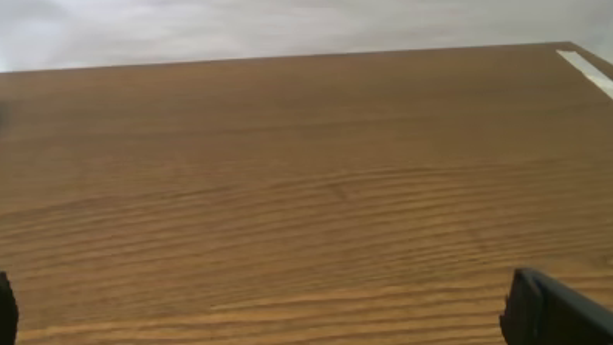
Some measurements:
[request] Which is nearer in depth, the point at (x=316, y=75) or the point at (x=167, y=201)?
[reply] the point at (x=167, y=201)
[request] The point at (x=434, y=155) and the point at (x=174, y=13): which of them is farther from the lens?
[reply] the point at (x=174, y=13)
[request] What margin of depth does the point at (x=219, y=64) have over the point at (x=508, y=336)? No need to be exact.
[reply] 51cm
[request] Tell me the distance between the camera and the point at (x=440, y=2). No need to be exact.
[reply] 65cm
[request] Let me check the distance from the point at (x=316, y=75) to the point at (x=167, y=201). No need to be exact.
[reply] 28cm
